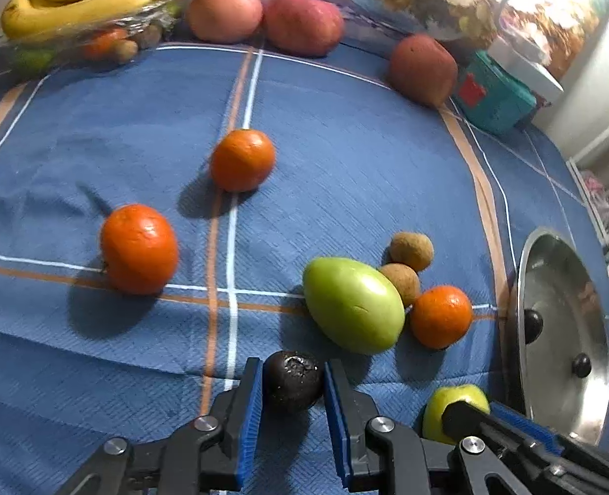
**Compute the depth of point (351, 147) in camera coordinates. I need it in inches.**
8.4in.

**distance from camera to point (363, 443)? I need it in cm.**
I'd estimate 6.9cm.

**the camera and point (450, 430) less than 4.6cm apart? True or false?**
false

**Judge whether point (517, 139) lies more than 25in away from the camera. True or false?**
false

